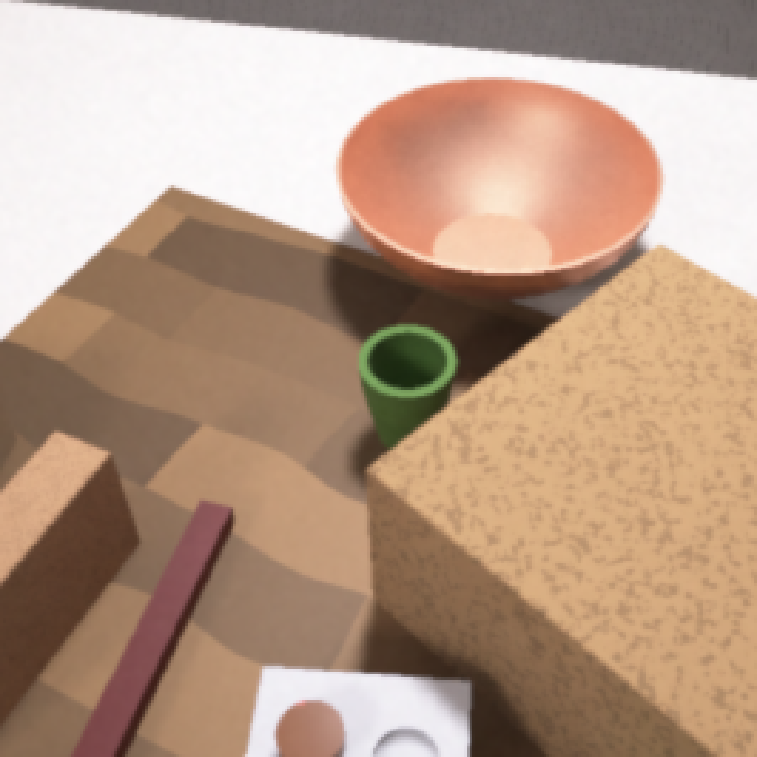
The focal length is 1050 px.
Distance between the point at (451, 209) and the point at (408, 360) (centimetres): 15.8
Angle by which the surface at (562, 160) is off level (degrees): 46
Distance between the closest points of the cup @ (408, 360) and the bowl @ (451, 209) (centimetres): 3.4
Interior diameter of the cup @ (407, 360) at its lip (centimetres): 3.7
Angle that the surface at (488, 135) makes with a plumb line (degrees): 40
